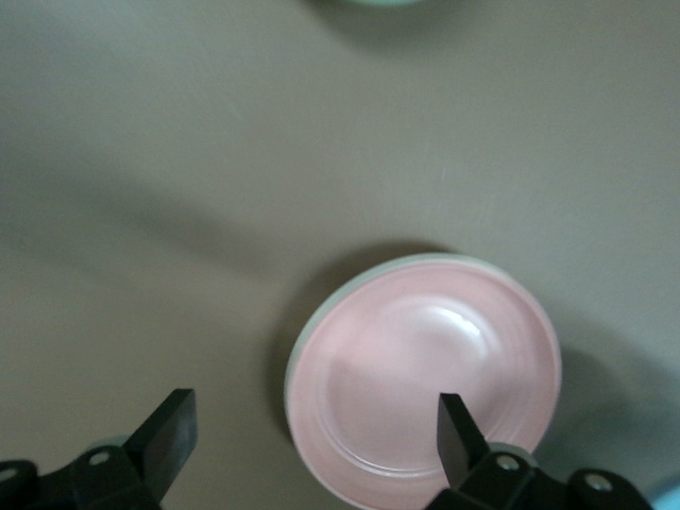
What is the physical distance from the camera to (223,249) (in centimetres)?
27.3

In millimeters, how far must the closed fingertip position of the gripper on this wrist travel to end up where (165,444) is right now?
59

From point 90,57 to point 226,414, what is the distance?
248mm

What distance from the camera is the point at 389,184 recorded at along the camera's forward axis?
0.921ft

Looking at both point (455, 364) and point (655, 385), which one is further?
point (655, 385)

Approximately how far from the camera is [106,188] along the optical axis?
0.25 meters

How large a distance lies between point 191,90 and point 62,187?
0.10 m

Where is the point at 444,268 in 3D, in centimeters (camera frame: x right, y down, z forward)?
(7.0, 0.6, 28.4)

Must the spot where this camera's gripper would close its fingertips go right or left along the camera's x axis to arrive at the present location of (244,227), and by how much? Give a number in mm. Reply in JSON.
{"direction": "left", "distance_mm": 55}

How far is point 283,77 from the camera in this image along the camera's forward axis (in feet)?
0.83

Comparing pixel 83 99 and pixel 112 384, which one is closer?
pixel 83 99

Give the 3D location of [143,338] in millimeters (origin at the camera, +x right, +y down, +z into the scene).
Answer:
(-136, 54, 279)

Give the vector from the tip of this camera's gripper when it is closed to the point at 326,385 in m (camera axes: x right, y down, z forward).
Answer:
(-0.001, 0.027, 0.127)

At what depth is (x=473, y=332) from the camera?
0.996ft

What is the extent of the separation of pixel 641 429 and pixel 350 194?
0.35 m

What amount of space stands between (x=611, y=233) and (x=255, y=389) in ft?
0.98

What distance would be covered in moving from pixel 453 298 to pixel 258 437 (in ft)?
0.59

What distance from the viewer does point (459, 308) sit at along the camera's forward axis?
0.976 feet

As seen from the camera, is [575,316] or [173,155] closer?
[173,155]

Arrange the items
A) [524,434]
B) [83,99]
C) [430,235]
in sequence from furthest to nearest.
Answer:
[524,434], [430,235], [83,99]

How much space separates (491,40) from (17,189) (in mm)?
309

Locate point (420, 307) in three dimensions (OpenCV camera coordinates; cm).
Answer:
(5.4, 3.4, 29.2)

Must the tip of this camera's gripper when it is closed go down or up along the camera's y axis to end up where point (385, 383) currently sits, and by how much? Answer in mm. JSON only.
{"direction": "down", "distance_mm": 28}

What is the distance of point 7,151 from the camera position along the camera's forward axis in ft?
0.78

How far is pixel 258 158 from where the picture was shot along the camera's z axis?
0.860 feet

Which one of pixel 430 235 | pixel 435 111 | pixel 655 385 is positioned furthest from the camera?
pixel 655 385

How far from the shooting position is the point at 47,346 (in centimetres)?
26.9
